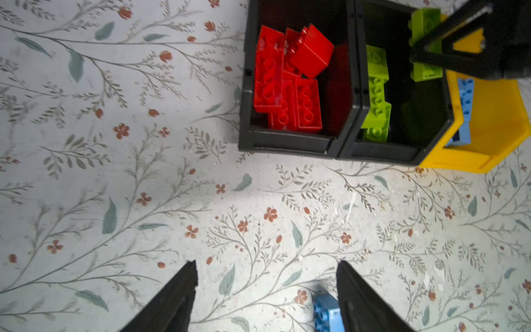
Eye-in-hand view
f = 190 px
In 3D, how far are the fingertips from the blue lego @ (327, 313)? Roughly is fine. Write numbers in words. fifteen centimetres
